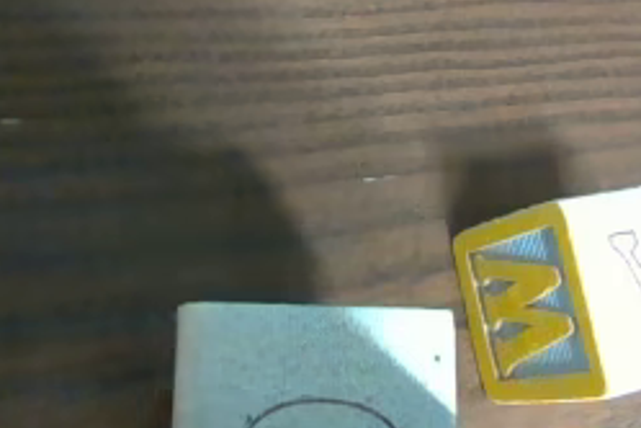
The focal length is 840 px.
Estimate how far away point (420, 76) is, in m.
0.156
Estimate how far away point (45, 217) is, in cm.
12.0
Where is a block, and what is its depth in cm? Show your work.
Location: (595, 295)
Opposite edges: (571, 200), (619, 392)
Apparent size = √((619 − 571)² + (392 − 200)²) = 198 px
Physical size ≈ 2.9 cm
Depth = focal length × physical size / apparent size = 840 × 2.9 / 198 = 12.3 cm
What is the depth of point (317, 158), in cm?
14.2
